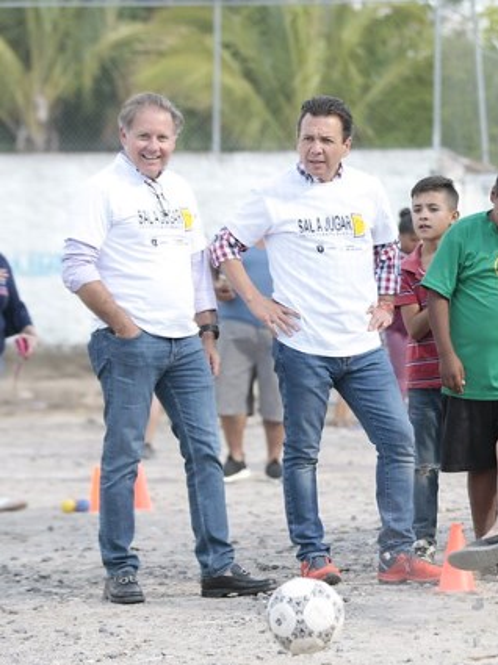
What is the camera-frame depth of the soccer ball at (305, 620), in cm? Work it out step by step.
Opposite edges: (265, 615), (345, 615)
Real size across the line of sight ≈ 27.5 cm
Size in pixels = 345 − 265 = 80 px
Focal length ≈ 3850 px
Distance = focal length × real size / size in pixels = 3850 × 27.5 / 80 = 1323.4 cm
